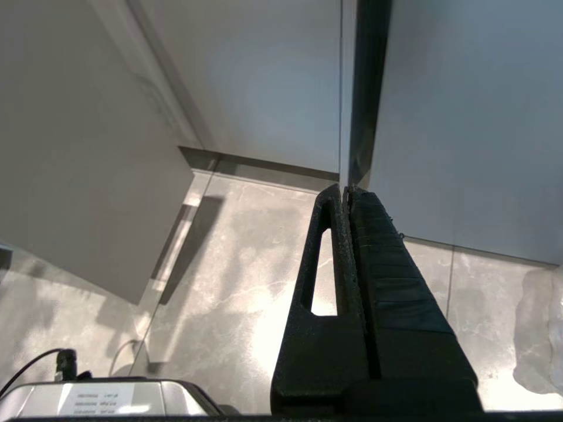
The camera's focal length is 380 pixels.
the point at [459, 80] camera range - 39 cm
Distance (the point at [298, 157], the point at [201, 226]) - 33 cm
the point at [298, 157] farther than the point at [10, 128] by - 34 cm
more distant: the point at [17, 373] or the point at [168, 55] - the point at [17, 373]
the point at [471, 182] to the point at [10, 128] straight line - 62 cm
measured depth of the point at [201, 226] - 97 cm
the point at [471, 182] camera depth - 55 cm
